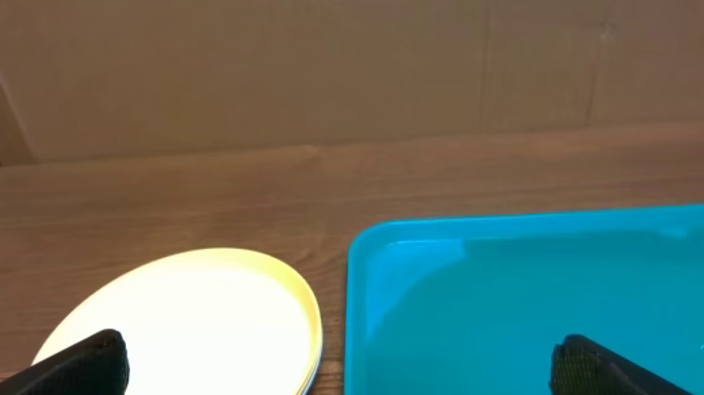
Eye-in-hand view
1. Is it the spot at (x=76, y=180) or the spot at (x=328, y=276) that's closer to the camera? Use a full sentence.
Comparing how far the spot at (x=76, y=180) and the spot at (x=328, y=276) are from the camera, the nearer is the spot at (x=328, y=276).
2. How much distance lies between the spot at (x=344, y=167) and the spot at (x=689, y=49), point to point? Roughly is fine. Use a full sentence.
In the real scene, the spot at (x=344, y=167) and the spot at (x=689, y=49) are separated by 462 mm, point to point.
3. Nearer to camera: the spot at (x=260, y=39), or the spot at (x=46, y=223)? Use a full sentence.
Weighing the spot at (x=260, y=39) against the spot at (x=46, y=223) for camera distance, the nearer is the spot at (x=46, y=223).
4. Looking at this photo, what's the depth of the spot at (x=106, y=75)? Roughly is fine. Use a full sentence.
The range from the camera to the spot at (x=106, y=75) is 573 mm.
